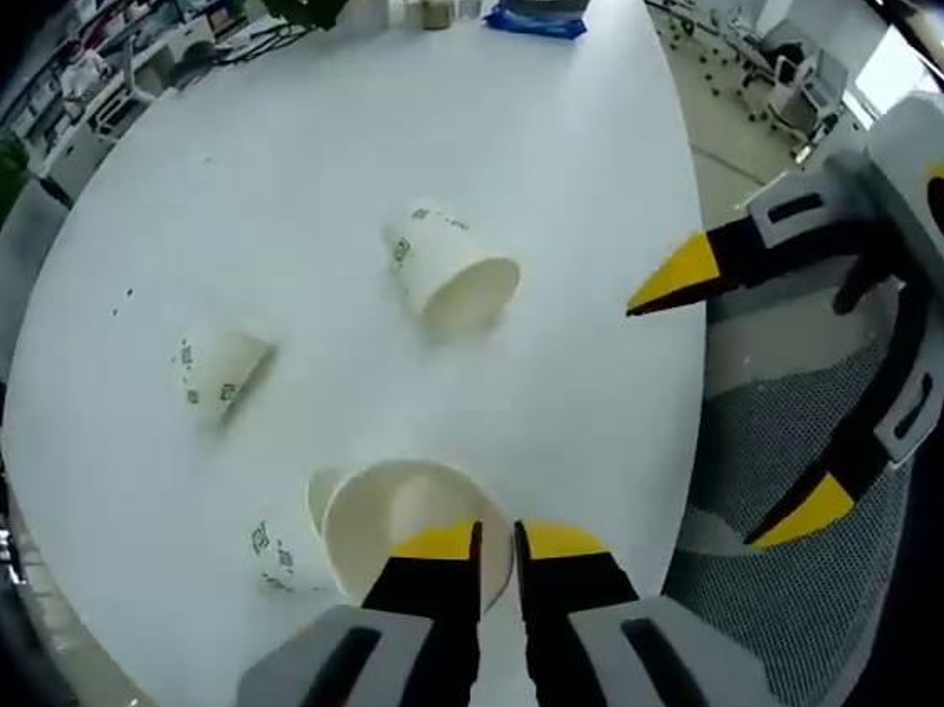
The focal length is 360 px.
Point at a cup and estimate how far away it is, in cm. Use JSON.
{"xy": [456, 279], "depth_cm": 19.4}
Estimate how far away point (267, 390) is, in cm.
22.8
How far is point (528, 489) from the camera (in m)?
0.223
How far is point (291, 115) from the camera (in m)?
0.326
